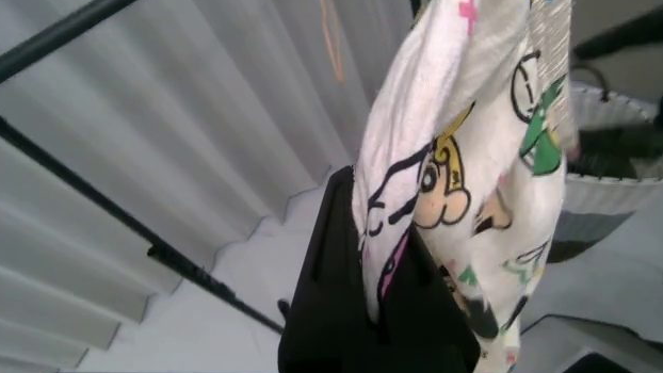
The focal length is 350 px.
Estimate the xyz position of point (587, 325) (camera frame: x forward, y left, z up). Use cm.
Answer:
(75.4, -56.5, -30.7)

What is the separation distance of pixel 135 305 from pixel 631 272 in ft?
6.01

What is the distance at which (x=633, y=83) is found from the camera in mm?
1313

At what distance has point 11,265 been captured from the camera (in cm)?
112.7

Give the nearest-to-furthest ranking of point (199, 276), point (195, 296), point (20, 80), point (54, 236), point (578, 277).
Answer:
point (199, 276)
point (20, 80)
point (578, 277)
point (54, 236)
point (195, 296)

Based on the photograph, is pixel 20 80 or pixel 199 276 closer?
pixel 199 276

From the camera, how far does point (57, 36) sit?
567 mm

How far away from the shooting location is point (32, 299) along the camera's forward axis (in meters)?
1.25

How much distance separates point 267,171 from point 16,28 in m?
0.89

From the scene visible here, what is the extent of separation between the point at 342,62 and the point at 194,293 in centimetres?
116.0

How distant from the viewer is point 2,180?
1010 millimetres

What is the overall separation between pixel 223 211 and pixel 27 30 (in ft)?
2.77

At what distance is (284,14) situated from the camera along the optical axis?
3.684 ft

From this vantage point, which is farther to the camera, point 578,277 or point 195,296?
point 195,296

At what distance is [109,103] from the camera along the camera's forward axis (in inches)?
40.86

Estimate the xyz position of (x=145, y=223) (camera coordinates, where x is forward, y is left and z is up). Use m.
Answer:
(1.292, 0.708, -0.141)

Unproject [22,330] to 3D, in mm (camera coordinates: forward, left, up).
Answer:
(1277, 1178, -551)

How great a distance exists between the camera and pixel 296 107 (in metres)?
1.38

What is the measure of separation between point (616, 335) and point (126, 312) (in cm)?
167.6

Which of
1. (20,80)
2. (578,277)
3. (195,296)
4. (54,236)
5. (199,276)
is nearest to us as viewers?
(199,276)

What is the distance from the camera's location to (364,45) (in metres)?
1.31

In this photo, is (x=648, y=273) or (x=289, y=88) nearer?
(x=648, y=273)

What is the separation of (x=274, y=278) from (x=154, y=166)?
63.6 centimetres
